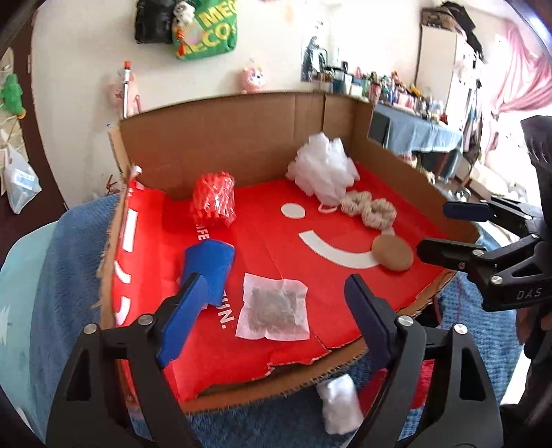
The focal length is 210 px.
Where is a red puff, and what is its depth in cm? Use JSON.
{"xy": [211, 207], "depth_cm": 21.5}
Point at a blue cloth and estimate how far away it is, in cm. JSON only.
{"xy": [409, 134], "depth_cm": 89.4}
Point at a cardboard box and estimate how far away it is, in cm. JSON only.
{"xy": [250, 137], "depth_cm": 27.0}
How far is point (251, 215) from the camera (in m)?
0.27
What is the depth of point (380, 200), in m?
0.25
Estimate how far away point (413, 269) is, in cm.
20.4
